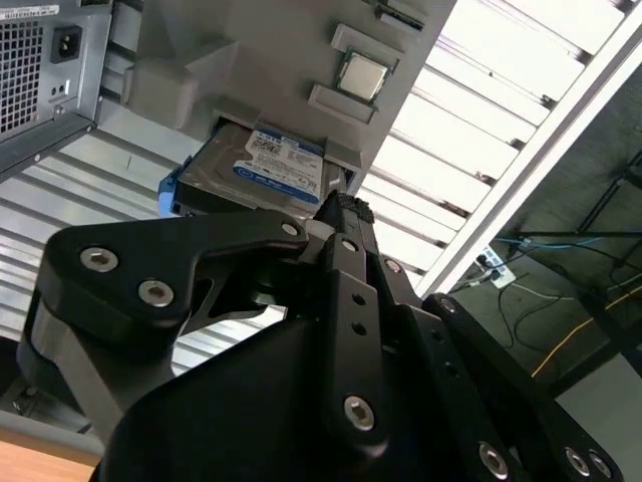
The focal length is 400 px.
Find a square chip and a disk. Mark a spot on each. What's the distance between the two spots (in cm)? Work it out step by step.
Square chip: at (362, 73), depth ≈ 31.2 cm
Disk: at (271, 166), depth ≈ 27.6 cm
Offset in the image plane ≈ 10.4 cm
Depth offset = 31.2 − 27.6 = 3.6 cm
Total distance = √(offset in the image plane² + depth offset²) = √(10.4² + 3.6²) = 11.0 cm
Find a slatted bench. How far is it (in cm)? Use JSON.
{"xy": [471, 131], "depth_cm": 35.0}
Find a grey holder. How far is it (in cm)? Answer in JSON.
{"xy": [251, 61], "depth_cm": 32.1}
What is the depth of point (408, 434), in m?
0.073
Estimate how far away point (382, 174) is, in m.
0.376
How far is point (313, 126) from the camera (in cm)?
34.5
